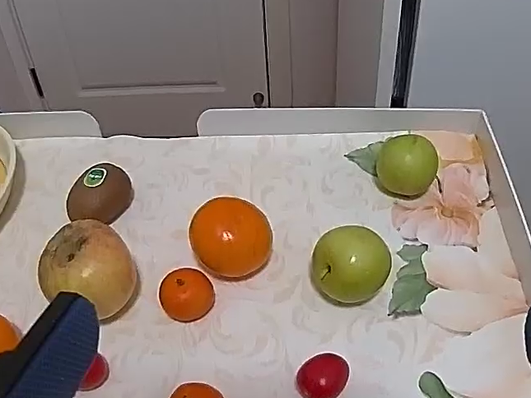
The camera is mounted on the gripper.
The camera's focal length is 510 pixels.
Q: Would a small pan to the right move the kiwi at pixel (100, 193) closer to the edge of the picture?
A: yes
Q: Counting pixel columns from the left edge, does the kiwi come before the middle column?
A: yes
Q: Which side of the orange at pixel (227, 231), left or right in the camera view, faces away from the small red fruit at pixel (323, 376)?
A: left
